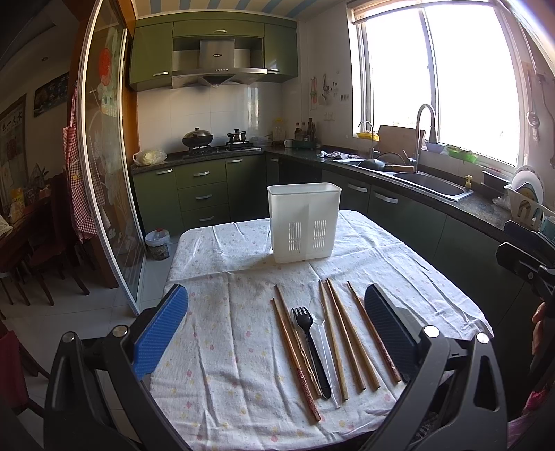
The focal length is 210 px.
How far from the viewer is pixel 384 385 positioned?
0.634 feet

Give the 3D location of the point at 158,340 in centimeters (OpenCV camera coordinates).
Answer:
(-5.2, 5.0, 7.5)

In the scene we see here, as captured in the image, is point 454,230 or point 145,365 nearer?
point 145,365

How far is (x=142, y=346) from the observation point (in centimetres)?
6.2

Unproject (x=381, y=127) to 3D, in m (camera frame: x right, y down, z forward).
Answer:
(0.803, -0.758, 1.355)

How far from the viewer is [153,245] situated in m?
1.64

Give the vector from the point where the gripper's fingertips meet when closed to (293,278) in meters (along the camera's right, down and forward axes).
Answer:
(0.035, 0.066, 0.282)

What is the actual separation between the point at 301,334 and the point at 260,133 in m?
2.50

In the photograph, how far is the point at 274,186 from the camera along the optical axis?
0.44m

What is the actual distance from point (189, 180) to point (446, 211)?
187.2 cm

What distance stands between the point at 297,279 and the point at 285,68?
7.570ft

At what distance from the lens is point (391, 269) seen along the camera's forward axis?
420mm

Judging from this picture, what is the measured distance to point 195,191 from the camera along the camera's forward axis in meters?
1.85

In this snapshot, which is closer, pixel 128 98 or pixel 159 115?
pixel 128 98

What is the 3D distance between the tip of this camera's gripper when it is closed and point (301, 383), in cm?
18.5

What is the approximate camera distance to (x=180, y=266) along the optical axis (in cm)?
44.9

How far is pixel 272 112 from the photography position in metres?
2.38

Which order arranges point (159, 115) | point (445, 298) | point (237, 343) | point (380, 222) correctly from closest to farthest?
point (237, 343) → point (445, 298) → point (380, 222) → point (159, 115)

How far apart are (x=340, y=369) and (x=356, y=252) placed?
0.31m

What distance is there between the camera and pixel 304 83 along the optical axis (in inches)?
76.19

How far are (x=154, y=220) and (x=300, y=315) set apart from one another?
188.9 cm

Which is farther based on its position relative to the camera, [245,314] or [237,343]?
[245,314]

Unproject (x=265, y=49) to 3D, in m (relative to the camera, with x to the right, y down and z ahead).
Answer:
(-0.103, -1.846, 1.654)

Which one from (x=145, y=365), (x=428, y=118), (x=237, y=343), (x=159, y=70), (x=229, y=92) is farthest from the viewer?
(x=229, y=92)

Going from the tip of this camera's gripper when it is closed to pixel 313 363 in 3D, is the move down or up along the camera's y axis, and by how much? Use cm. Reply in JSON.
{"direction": "down", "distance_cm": 14.8}

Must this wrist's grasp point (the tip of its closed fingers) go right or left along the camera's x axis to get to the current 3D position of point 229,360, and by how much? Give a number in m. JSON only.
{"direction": "left", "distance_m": 0.063}

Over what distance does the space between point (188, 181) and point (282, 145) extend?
117.2cm
